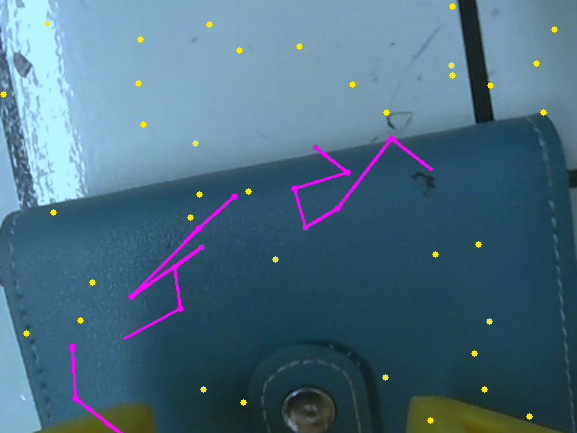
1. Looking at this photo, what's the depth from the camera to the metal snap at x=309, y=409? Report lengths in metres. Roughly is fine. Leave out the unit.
0.11
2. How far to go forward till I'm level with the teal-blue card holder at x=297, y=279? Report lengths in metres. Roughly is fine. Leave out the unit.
0.03
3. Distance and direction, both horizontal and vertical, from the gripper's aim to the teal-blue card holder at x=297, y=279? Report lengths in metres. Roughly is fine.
right by 0.00, up by 0.01
